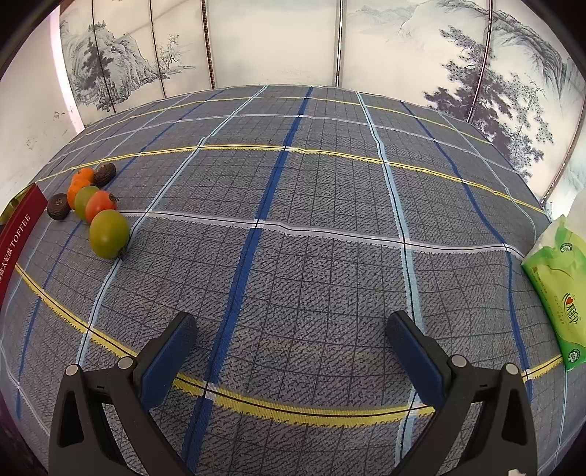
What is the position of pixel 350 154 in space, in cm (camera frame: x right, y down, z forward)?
(6.2, -10.0, 21.9)

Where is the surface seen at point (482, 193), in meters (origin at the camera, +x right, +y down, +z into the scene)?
(0.230, -0.067, 0.193)

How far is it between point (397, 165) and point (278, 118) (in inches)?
7.05

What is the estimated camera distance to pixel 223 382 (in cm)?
9.4

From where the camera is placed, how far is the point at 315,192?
0.18 metres

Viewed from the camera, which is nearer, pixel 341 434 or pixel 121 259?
pixel 341 434

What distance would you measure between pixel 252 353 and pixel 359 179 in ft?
0.55

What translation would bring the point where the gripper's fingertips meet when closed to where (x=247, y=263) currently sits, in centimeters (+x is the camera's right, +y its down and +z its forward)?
(-2.9, -2.7, 0.8)

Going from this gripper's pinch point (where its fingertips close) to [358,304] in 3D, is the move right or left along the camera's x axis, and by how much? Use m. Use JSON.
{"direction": "right", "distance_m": 0.036}

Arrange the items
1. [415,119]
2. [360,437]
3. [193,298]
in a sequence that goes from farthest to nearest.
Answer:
[415,119] > [193,298] > [360,437]

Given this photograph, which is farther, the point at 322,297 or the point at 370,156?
the point at 370,156

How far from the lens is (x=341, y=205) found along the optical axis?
0.17 meters

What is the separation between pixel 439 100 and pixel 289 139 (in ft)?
2.26

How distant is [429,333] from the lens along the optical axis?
10.4cm

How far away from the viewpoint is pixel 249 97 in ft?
1.21

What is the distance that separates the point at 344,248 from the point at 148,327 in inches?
5.24

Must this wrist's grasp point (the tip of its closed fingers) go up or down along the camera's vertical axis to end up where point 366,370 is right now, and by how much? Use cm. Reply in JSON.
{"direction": "down", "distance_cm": 2.4}

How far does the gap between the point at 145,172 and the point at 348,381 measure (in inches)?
10.89

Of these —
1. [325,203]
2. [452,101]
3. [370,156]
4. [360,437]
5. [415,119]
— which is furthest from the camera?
[452,101]

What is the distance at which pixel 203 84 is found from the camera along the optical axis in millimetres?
739

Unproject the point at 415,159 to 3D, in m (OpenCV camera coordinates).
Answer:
(0.146, -0.106, 0.223)

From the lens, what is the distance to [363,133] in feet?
0.84

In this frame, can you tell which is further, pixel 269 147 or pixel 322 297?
pixel 269 147

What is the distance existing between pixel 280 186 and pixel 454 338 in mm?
169

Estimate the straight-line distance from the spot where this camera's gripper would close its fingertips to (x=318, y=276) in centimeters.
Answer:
2.5

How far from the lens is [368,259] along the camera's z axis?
0.14m

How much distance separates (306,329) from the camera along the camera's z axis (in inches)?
4.42
